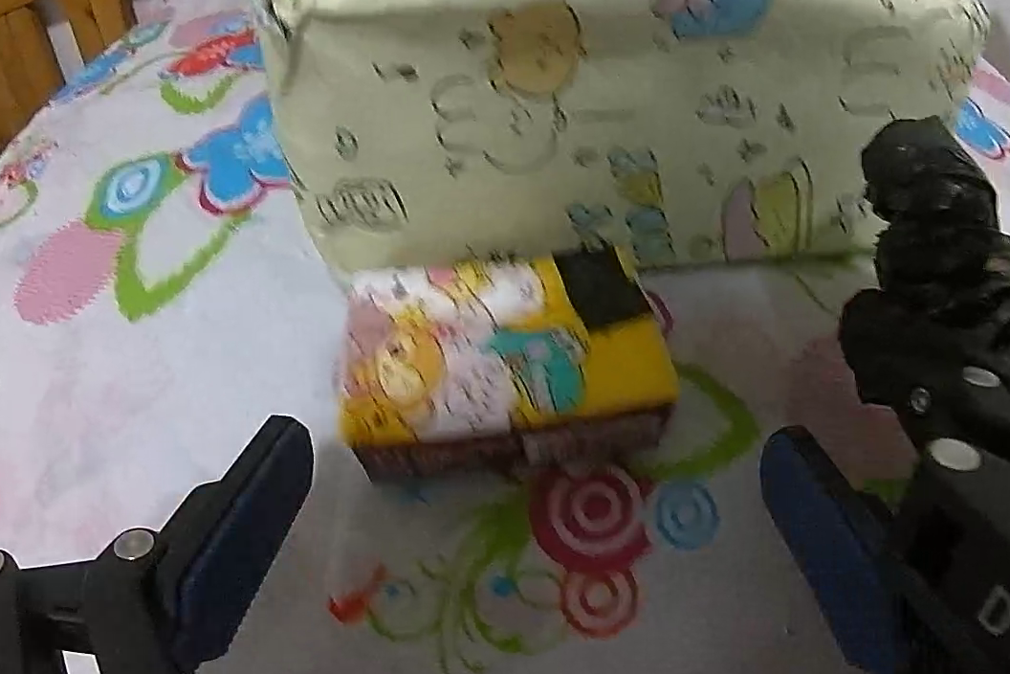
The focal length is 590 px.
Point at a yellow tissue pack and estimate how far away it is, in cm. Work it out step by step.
Pixel: (476, 361)
Edges: (342, 378), (665, 348)
Apparent size = √((665 − 342)² + (378 − 348)²) = 324 px
Real size ≈ 7.3 cm
Depth = focal length × real size ÷ apparent size = 590 × 7.3 ÷ 324 = 13.3 cm
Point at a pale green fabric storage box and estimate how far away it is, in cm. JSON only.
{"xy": [471, 93], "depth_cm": 12.1}
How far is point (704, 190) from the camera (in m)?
0.15
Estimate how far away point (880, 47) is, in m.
0.12
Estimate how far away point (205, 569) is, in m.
0.07
